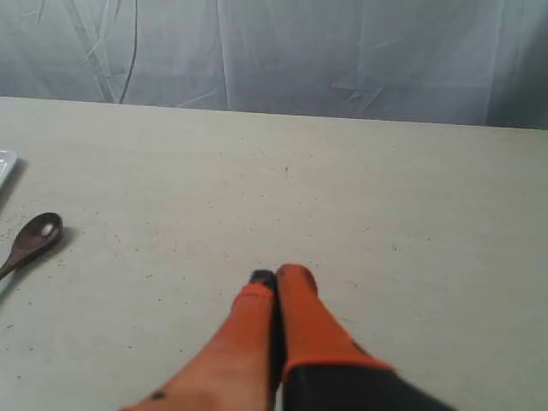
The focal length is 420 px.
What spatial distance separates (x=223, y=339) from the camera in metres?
0.082

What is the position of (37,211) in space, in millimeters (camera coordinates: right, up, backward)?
(-257, -25, -463)

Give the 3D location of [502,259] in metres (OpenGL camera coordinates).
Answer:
(0.213, -0.067, -0.396)

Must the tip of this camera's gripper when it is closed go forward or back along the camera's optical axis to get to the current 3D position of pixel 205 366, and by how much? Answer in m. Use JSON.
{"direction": "back", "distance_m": 0.047}

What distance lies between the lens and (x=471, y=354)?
312mm

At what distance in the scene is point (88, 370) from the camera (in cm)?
30.2

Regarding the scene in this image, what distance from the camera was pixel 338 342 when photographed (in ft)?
0.262

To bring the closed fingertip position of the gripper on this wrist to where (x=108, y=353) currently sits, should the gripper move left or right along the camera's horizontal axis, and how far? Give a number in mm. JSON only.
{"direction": "left", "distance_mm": 123}

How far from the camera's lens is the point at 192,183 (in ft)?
1.676

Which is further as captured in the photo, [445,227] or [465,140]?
[465,140]

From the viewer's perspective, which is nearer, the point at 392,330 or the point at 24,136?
the point at 392,330

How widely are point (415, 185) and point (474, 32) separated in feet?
1.115

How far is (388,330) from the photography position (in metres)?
0.329

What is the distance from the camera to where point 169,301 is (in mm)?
354

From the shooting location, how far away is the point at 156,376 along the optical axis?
297mm

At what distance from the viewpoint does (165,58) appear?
0.816m

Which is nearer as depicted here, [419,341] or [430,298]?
[419,341]

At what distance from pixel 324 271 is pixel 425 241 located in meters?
0.112

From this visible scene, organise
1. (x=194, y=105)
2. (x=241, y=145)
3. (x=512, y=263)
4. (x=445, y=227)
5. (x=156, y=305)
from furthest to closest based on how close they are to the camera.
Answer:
(x=194, y=105)
(x=241, y=145)
(x=445, y=227)
(x=512, y=263)
(x=156, y=305)

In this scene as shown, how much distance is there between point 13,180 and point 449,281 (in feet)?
1.637

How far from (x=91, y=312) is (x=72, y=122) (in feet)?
1.356

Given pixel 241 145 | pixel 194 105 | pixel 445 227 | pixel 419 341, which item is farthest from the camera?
pixel 194 105

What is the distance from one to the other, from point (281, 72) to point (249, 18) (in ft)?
0.356

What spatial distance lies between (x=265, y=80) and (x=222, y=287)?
1.724ft

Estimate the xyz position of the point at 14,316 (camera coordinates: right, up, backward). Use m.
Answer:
(-0.208, -0.103, -0.342)

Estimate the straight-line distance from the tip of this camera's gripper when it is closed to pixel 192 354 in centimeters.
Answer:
22.0

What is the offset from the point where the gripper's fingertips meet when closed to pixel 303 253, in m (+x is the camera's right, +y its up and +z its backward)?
(0.028, -0.029, -0.284)
